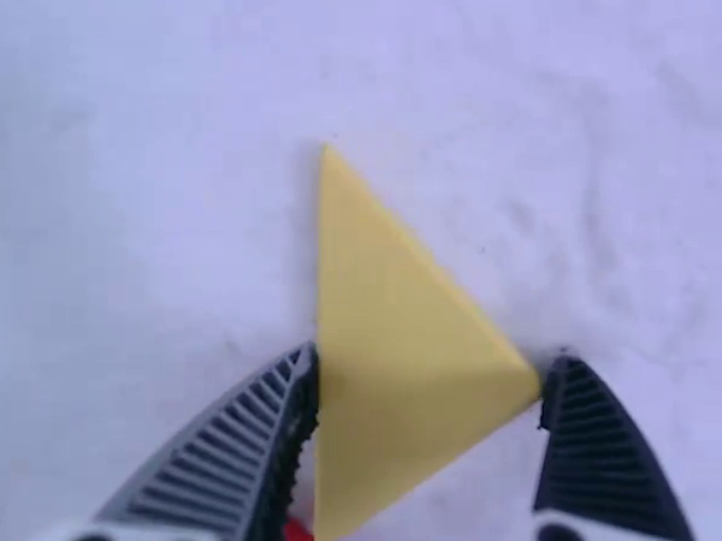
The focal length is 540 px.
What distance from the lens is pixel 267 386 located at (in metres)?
0.102

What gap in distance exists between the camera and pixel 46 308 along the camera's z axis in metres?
0.124

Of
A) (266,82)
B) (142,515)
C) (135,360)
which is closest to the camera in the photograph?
(142,515)

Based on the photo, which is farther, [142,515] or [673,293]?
[673,293]

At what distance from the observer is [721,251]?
0.336 feet

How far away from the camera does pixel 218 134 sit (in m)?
0.106

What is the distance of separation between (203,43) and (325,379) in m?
0.071

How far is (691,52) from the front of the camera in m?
0.092

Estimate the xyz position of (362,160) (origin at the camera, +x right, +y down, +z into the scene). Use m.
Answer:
(0.000, -0.021, 0.104)

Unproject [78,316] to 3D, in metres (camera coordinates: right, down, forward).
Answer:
(-0.064, 0.010, 0.123)

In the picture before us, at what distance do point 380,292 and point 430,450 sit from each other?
0.124ft

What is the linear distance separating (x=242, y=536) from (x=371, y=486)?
54mm

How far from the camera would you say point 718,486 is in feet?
0.390

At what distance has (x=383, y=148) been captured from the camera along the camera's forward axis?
0.338ft

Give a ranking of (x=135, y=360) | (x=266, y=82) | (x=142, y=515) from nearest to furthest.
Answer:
(x=142, y=515) → (x=266, y=82) → (x=135, y=360)

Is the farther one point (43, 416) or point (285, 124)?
point (43, 416)

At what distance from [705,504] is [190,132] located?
0.445ft

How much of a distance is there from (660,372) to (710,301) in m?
0.017

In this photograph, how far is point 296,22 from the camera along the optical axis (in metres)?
0.097

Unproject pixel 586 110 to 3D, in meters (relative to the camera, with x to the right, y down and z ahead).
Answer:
(0.040, -0.028, 0.097)

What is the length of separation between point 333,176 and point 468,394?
0.174 feet

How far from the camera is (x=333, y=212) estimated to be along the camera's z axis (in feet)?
0.349

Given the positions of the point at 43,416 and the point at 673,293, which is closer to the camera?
the point at 673,293
